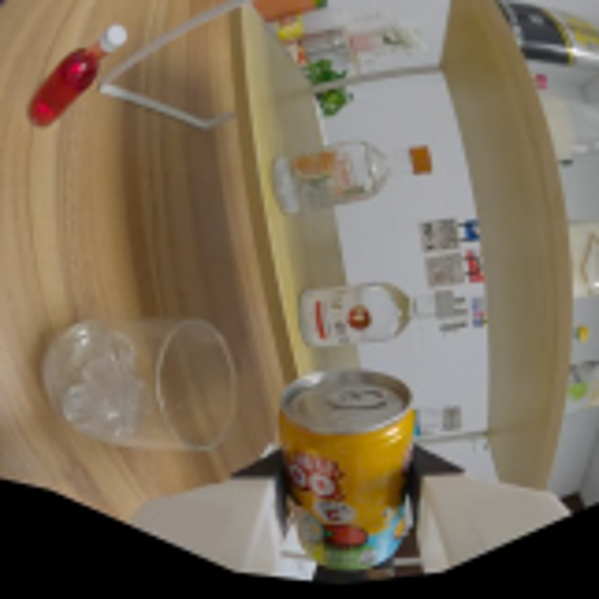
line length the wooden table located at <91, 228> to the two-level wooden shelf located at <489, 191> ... 344 mm.
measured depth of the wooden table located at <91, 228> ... 223 mm.
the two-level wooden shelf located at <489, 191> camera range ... 242 mm.
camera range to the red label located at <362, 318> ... 191 mm.
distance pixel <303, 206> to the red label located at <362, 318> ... 78 mm.
